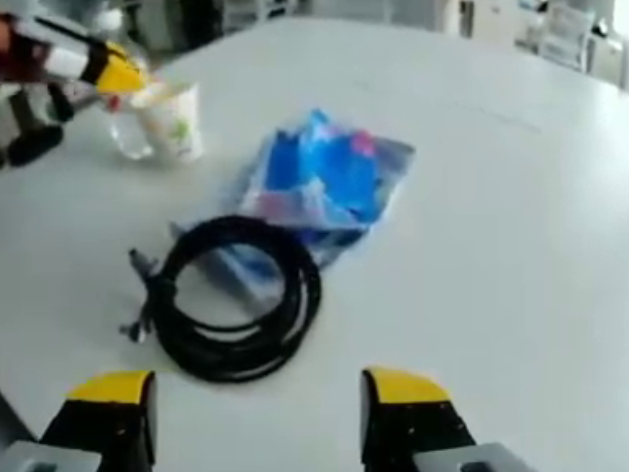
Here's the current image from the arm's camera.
farther from camera: the point at (x=246, y=72) or the point at (x=477, y=20)?
The point at (x=477, y=20)
camera distance: the point at (x=238, y=249) less than the point at (x=54, y=222)?
Yes
Between the point at (x=434, y=110) and the point at (x=236, y=272), which is further from where the shot was taken?
The point at (x=434, y=110)
